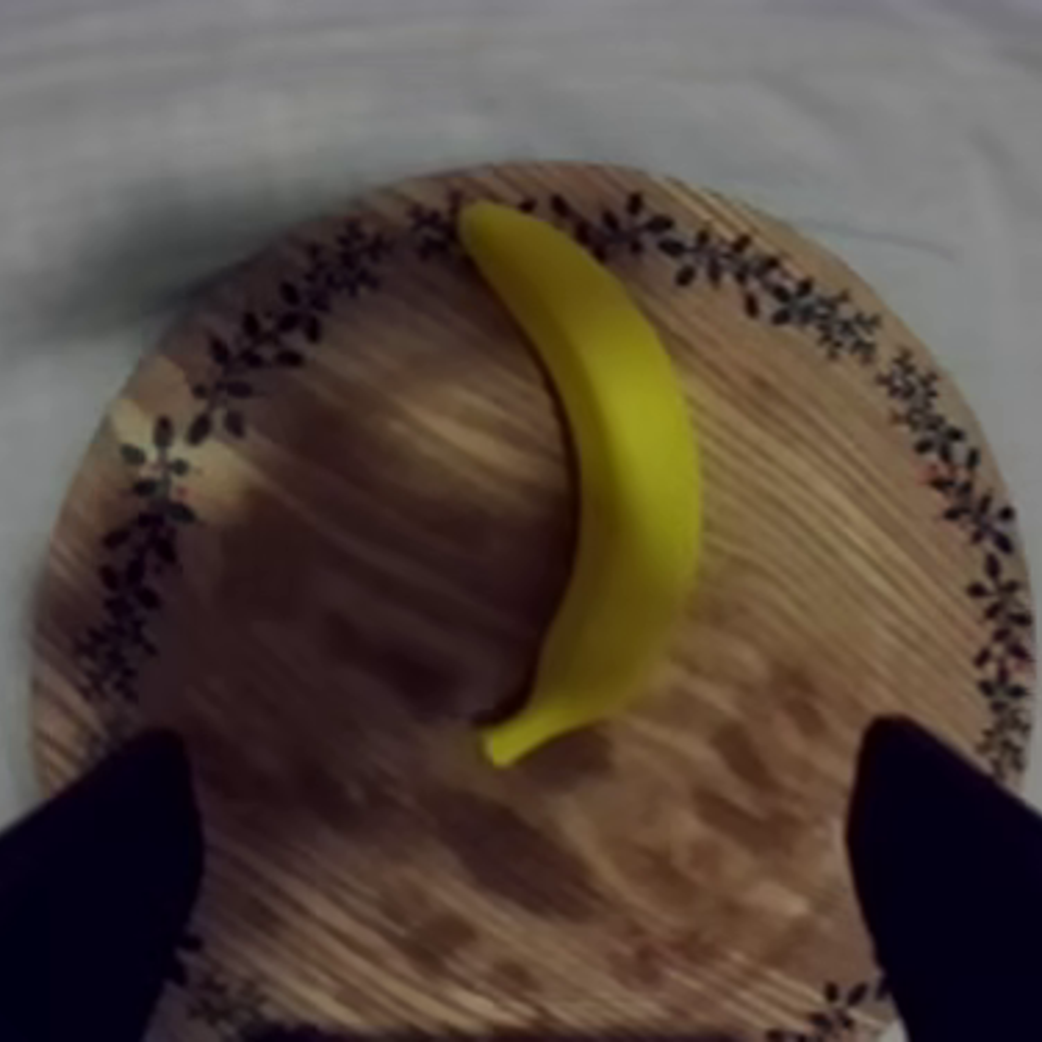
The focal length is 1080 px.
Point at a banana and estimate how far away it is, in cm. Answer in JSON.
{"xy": [619, 472], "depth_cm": 27.7}
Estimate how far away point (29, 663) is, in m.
0.264
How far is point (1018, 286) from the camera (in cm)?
34.9
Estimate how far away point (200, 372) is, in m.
0.273
